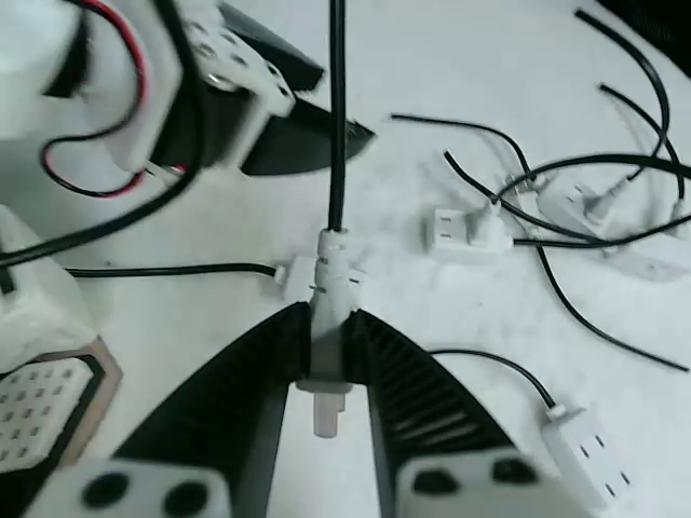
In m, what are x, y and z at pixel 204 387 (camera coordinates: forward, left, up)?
(0.101, 0.031, -0.027)

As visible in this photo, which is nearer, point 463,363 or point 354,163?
point 463,363

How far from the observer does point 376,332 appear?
130 millimetres

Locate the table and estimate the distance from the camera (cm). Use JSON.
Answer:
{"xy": [454, 55], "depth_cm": 39.7}

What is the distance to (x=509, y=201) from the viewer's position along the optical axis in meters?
0.35

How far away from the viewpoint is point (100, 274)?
11.61 inches

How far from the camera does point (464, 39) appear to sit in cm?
40.5

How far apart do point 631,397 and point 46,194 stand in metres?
0.39

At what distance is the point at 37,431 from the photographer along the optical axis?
0.24 meters

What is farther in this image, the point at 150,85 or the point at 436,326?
the point at 436,326

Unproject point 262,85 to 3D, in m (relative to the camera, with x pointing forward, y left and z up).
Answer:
(0.164, 0.031, 0.058)

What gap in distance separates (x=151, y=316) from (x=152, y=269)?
0.098ft

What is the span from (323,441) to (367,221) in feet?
0.47

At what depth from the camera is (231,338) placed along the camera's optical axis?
0.966 ft

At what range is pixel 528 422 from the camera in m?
0.30

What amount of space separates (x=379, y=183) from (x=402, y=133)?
48 mm

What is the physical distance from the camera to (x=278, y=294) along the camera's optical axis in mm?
308

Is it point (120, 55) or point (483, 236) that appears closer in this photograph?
point (120, 55)
